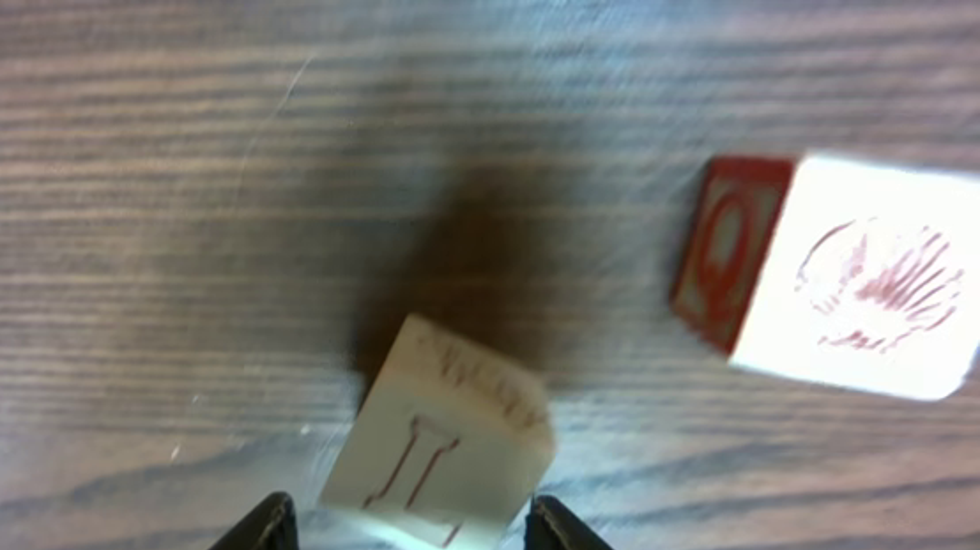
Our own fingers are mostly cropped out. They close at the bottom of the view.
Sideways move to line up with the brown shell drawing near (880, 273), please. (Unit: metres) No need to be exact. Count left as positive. -0.06
